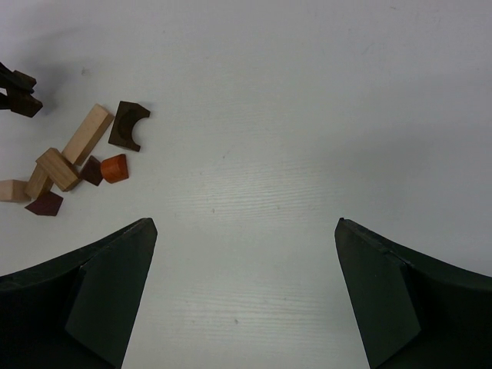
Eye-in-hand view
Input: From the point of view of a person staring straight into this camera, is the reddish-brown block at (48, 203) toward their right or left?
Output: right
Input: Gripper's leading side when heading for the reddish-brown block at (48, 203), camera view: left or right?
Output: left
